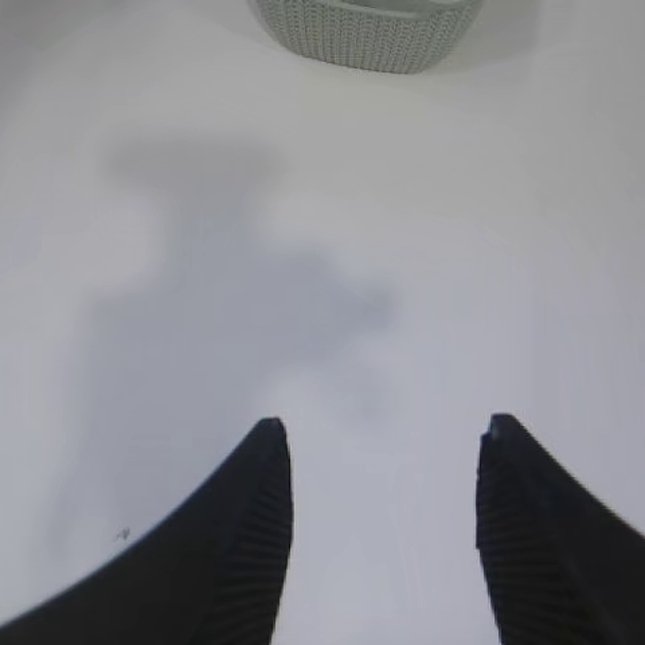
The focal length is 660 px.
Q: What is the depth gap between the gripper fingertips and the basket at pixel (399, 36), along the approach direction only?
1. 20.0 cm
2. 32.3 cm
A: 2
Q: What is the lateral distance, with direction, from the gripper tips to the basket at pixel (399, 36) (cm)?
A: right by 1.7 cm
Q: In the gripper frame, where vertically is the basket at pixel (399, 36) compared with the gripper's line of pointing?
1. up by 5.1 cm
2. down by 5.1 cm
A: 1
